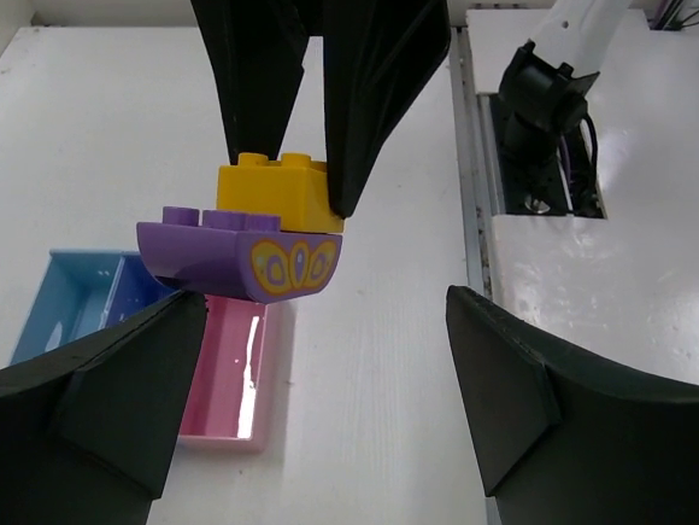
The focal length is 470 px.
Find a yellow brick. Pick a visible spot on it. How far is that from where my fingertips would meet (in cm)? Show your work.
Where the fingertips would meet: pixel (321, 296), depth ≈ 14.9 cm
Yellow brick: pixel (277, 190), depth ≈ 14.3 cm
Ahead = object depth - fingertip depth = 14.3 - 14.9 = -0.6 cm
Right of the fingertips ≈ -1.3 cm
Down from the fingertips ≈ -3.3 cm
Distance = √(ahead² + right² + down²) = √((-0.6)² + (-1.3)² + (-3.3)²) = 3.6 cm
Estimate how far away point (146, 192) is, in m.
0.583
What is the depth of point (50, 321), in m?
0.455
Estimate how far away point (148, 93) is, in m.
0.676
